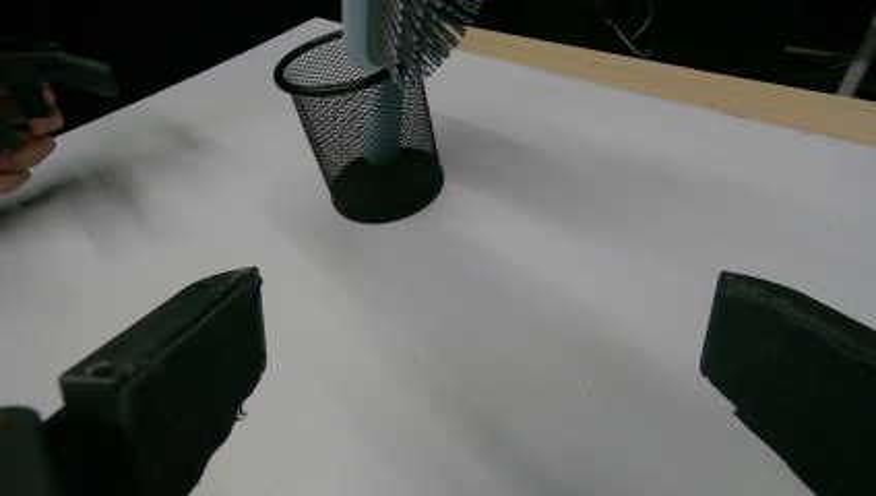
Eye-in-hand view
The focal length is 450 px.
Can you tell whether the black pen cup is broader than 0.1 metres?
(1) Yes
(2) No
(2)
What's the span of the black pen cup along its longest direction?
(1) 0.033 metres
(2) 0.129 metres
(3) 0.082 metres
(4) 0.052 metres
(2)
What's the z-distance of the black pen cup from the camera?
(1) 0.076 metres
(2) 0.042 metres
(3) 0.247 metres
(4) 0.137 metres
(3)
